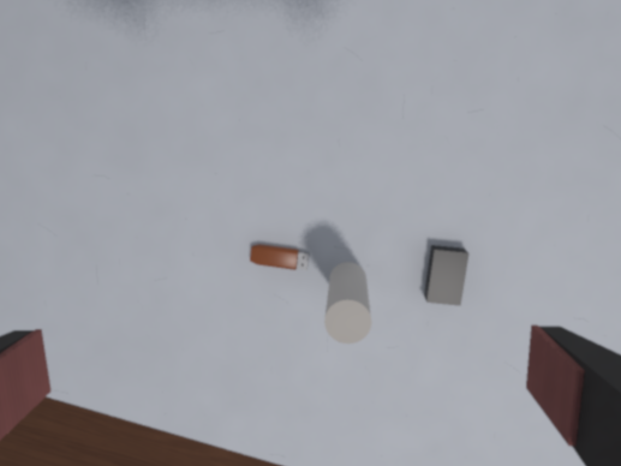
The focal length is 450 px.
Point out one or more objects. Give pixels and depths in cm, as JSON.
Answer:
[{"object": "block", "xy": [446, 275], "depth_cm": 35.0}, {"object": "cylinder", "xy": [347, 304], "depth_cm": 29.0}, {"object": "plug", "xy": [279, 257], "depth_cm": 36.5}]

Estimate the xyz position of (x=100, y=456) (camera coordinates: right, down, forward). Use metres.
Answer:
(-0.643, 0.685, 1.426)

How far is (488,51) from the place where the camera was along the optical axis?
32.3cm

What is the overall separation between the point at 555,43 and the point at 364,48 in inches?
5.47

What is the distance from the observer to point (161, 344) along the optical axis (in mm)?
401

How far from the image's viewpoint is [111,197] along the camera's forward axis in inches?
14.69

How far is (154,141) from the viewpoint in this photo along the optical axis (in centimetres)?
35.9

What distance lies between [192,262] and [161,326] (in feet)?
0.215

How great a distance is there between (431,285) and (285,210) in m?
0.131

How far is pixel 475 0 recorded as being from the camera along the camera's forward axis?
1.035 feet

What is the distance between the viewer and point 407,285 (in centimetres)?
37.0

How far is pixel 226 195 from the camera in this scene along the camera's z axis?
1.196ft

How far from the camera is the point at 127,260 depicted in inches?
15.15

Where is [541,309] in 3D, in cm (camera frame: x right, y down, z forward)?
(18.9, 6.3, 36.5)
